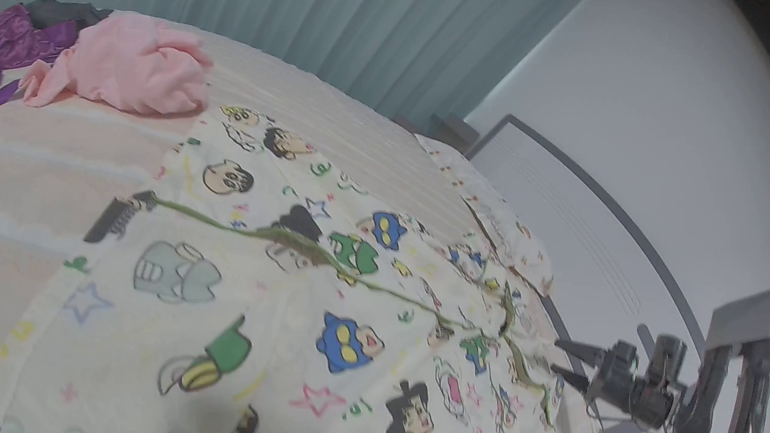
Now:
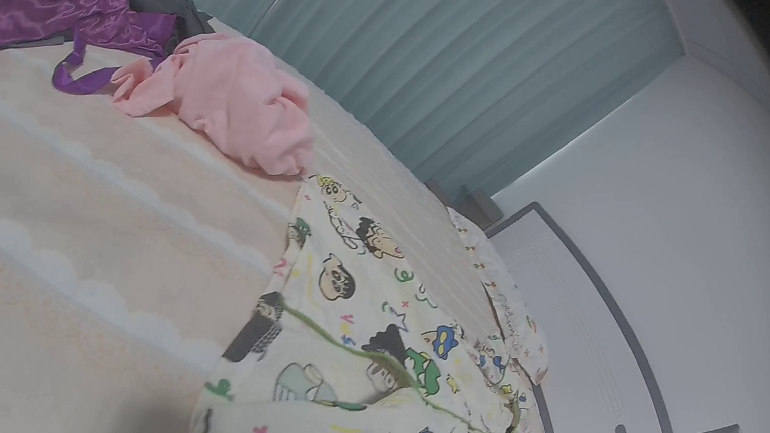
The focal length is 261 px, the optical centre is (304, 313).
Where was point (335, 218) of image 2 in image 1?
[234, 133]
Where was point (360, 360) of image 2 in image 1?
[255, 241]
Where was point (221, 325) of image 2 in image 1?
[90, 221]
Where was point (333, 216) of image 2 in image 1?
[231, 131]
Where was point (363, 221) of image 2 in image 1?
[269, 131]
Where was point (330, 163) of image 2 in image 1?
[248, 99]
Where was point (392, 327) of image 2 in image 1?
[298, 208]
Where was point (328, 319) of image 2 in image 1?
[214, 208]
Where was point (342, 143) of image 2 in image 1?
[271, 86]
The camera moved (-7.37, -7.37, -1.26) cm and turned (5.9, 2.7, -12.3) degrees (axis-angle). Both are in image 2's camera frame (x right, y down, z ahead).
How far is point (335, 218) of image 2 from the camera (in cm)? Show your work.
Match in image 1: (234, 133)
Lens distortion: too large to triangulate
Estimated depth ≈ 25.0 cm
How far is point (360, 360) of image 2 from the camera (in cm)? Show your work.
Match in image 1: (255, 241)
Lens distortion: small
Corrected for the turn = (255, 241) rotated by (-5.9, -2.7, 12.3) degrees = (257, 259)
Shift in x = 257 - 360 = -103 px
Pixels from centre = 257 - 304 = -47 px
Depth = (focal length × move right - pixels from centre × move ahead) / shift = (261 × (-7.37) - (-47) × (-1.26)) / (-103) = (-1923.57 - 59.22) / (-103) = -1982.79 / (-103) = 19.3 cm
